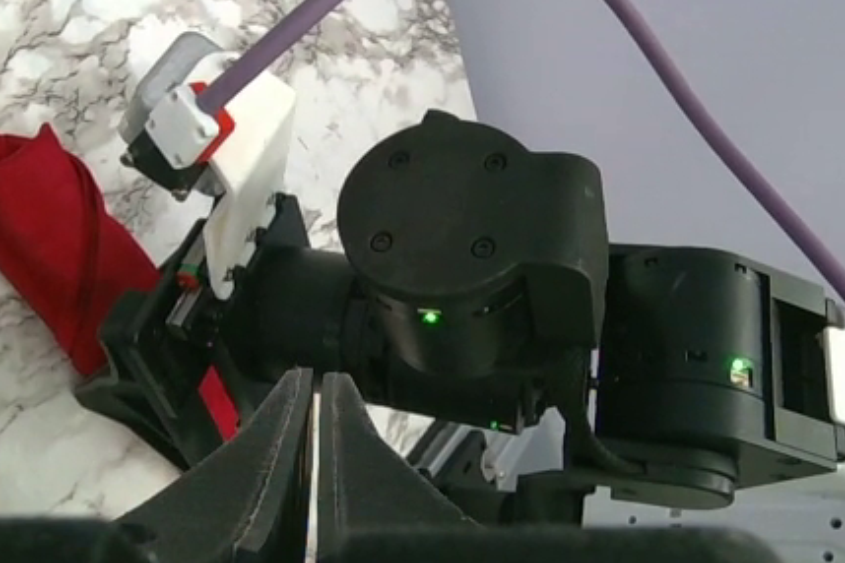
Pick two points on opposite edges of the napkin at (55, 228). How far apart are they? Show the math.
True span ≈ 5.6 cm
Opposite edges: (2, 274), (99, 191)
Apparent span = sqrt((99 - 2)^2 + (274 - 191)^2) = 128 px
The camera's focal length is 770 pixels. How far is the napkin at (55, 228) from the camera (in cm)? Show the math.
Distance = focal length * true span / apparent span = 770 * 5.6 / 128 = 33.7 cm
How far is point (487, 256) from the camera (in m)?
0.199
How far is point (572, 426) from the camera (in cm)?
24.6
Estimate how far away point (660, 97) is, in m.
0.703
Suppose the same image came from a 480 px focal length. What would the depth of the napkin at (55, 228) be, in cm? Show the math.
Distance = focal length * true span / apparent span = 480 * 5.6 / 128 = 21.0 cm
